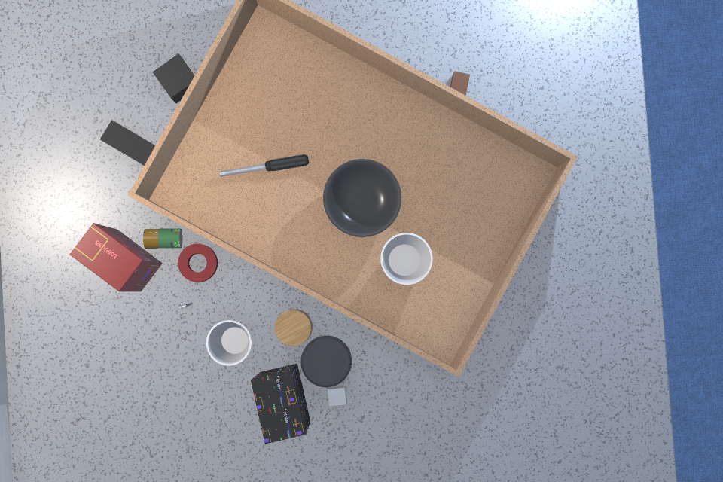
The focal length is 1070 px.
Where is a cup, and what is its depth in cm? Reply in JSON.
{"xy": [228, 343], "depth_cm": 180.9}
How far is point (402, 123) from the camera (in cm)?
183.0
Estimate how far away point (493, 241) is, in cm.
182.1
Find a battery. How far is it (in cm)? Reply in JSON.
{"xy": [163, 238], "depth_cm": 178.8}
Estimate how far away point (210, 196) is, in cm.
182.2
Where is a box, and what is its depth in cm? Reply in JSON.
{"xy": [116, 258], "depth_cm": 164.8}
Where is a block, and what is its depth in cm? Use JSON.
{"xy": [460, 82], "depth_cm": 180.2}
